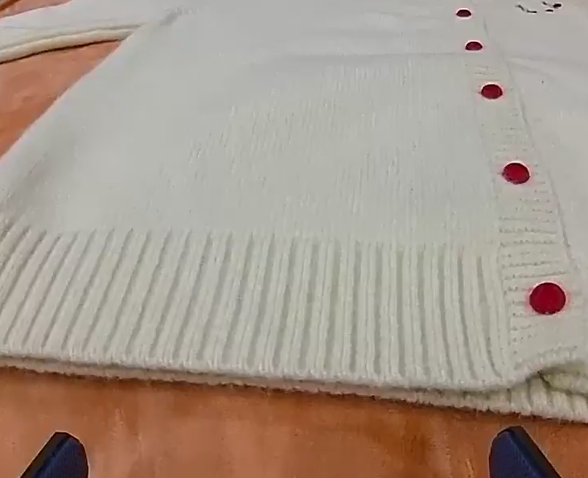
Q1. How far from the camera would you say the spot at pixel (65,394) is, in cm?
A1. 14.6 cm.

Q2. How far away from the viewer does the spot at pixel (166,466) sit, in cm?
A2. 12.9 cm.

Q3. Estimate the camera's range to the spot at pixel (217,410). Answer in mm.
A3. 142 mm.

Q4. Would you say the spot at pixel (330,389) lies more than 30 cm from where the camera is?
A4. Nope.

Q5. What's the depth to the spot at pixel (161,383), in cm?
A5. 14.9 cm.

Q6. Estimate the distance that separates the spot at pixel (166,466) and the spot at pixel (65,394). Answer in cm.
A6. 4.4 cm.

